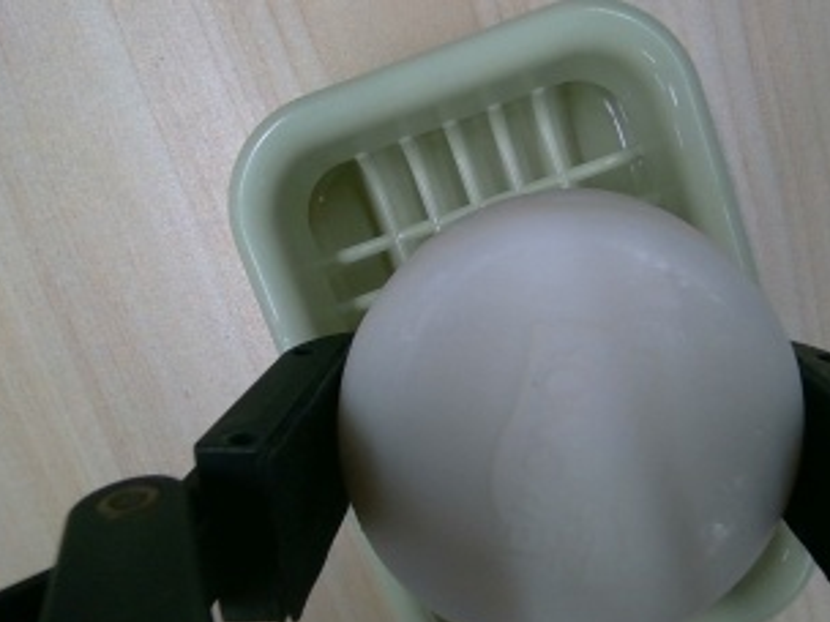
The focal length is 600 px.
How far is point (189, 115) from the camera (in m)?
0.130
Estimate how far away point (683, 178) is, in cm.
10.3
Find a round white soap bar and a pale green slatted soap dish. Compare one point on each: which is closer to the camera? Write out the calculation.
Round white soap bar: pixel (571, 394), depth ≈ 7.1 cm
Pale green slatted soap dish: pixel (555, 102), depth ≈ 12.1 cm
Comparison: 7.1 < 12.1
Closer: round white soap bar
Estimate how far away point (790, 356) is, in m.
0.078
